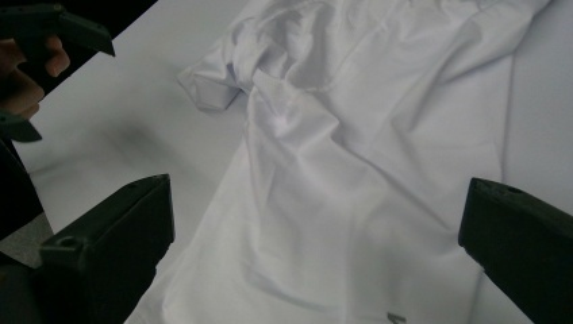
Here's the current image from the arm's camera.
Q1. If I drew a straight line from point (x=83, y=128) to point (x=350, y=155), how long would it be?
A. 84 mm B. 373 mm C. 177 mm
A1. B.

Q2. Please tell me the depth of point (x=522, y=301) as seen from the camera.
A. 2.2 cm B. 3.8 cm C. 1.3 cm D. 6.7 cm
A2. D.

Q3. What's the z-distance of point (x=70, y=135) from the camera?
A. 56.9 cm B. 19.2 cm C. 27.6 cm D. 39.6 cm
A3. D.

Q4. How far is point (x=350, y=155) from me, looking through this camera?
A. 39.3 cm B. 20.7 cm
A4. B.

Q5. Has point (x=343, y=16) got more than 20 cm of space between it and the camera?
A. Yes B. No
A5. A.

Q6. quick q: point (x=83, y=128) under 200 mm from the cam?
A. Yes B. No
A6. B.

